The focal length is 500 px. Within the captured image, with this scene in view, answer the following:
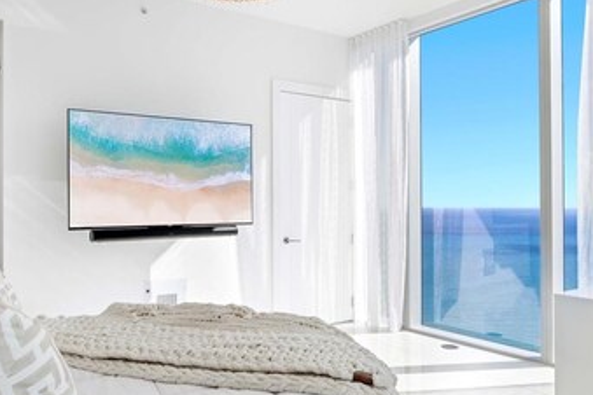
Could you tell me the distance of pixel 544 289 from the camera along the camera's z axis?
11.8ft

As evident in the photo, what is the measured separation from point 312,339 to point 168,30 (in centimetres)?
281

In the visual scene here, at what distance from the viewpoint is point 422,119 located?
4515 millimetres

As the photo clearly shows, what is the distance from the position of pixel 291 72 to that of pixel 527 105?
188 centimetres

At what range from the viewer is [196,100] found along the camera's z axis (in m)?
3.81

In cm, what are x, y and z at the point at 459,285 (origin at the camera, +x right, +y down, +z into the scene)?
(138, 76, 440)

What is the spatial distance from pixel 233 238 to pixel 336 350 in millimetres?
2468

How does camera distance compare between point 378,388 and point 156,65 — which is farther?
point 156,65

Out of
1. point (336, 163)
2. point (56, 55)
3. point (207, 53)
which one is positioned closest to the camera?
point (56, 55)

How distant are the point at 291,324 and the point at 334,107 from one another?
299 cm

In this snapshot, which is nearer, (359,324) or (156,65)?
(156,65)

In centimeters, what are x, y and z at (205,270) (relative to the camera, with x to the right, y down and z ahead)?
(-71, 56, 383)

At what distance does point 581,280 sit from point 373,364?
219cm

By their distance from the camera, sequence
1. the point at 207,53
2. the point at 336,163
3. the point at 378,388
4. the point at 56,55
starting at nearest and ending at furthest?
the point at 378,388 < the point at 56,55 < the point at 207,53 < the point at 336,163

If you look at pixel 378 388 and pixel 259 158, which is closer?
pixel 378 388

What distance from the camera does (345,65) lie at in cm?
478

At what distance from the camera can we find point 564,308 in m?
2.53

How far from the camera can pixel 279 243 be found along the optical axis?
4.22 meters

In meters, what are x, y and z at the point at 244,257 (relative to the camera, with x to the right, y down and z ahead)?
(-0.43, 0.49, 4.02)

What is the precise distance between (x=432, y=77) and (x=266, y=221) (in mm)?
1911

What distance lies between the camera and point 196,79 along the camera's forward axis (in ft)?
12.5

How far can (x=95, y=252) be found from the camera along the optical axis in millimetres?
3343

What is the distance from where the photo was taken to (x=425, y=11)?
4188 millimetres
